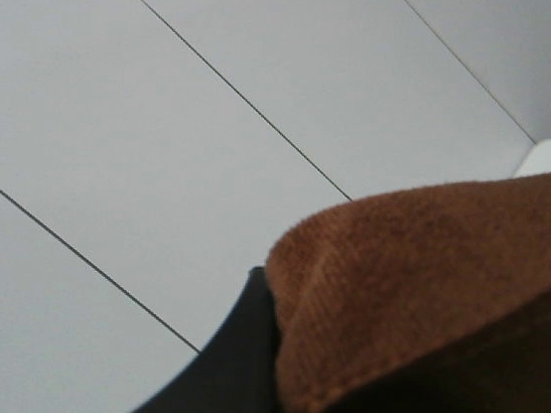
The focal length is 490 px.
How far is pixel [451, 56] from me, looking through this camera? 91.2 cm
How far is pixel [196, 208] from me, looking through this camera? 77.7 cm
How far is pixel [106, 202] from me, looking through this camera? 73.8 cm
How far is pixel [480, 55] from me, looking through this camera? 93.0 cm
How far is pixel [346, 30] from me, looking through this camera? 85.5 cm
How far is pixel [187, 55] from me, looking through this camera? 77.5 cm
